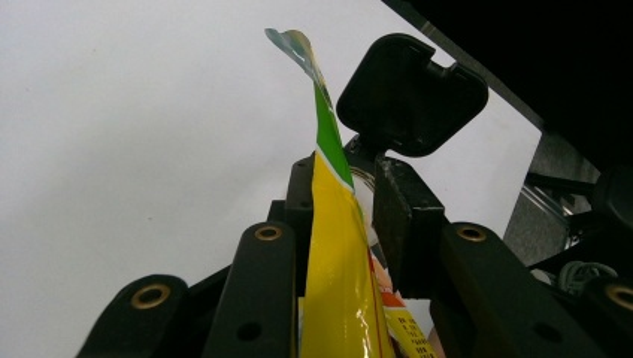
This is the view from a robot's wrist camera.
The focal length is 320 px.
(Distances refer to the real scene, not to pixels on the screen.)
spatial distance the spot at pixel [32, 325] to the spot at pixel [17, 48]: 21.5cm
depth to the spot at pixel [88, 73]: 26.9cm
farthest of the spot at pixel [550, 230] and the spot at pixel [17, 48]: the spot at pixel [550, 230]
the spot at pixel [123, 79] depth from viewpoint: 27.7cm
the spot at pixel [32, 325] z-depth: 20.6cm
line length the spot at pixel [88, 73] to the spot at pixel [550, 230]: 142.9cm
